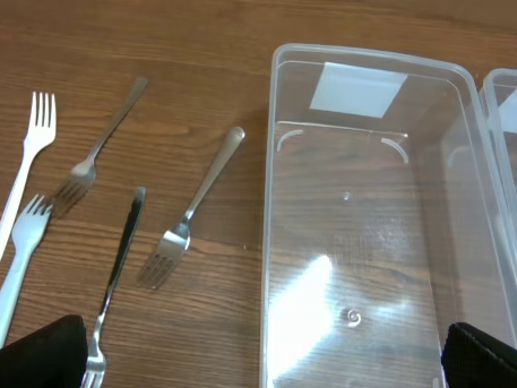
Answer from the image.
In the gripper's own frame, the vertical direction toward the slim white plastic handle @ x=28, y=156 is down.
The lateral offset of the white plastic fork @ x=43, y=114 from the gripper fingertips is 231 mm left.
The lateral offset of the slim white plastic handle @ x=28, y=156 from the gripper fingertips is 232 mm left.
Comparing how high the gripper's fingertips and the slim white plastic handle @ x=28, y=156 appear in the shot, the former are lower.
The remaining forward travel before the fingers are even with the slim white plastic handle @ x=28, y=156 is 267 mm.
